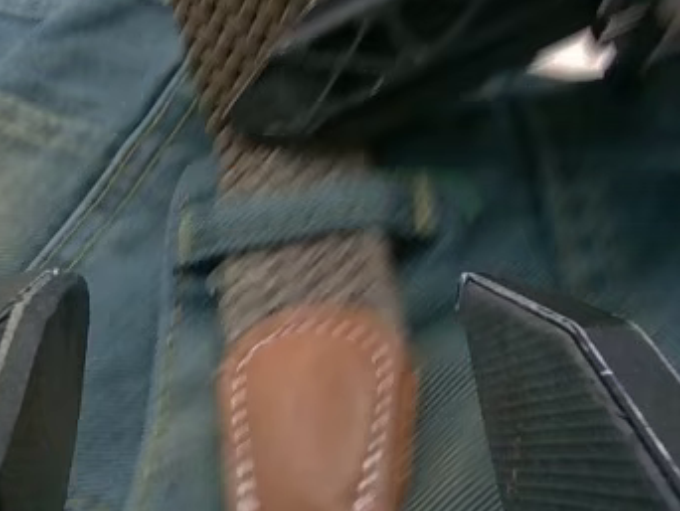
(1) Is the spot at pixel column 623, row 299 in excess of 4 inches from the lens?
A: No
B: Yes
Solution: B
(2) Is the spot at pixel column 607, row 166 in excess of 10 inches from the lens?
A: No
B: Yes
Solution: A
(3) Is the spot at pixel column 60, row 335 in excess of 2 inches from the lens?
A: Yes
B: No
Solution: A
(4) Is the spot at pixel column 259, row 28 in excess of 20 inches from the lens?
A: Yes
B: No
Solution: B
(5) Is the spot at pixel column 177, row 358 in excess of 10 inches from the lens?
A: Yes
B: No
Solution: B
